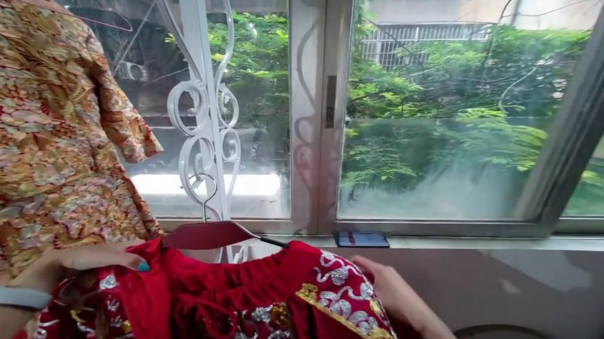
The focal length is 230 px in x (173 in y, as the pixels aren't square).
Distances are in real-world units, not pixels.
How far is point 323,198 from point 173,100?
62.6 cm

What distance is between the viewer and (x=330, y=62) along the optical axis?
57.4cm

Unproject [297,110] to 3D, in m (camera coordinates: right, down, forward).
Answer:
(-0.014, -0.222, 0.632)

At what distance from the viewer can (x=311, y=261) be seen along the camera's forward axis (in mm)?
304

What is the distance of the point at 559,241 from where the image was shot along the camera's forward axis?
0.886 meters

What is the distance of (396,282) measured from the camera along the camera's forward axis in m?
0.346

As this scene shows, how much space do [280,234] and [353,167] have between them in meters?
1.932

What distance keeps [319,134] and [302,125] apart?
61mm

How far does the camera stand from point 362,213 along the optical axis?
0.820m

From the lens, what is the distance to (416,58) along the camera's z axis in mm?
5235

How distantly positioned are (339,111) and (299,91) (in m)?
0.134

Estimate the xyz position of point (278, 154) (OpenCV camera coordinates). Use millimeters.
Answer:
(-75, -64, 723)

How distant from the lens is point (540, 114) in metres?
2.568

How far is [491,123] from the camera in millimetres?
1853

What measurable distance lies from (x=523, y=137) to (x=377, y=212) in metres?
1.955

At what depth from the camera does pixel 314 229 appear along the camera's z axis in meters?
0.821

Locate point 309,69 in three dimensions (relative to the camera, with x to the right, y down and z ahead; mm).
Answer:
(19, -347, 577)
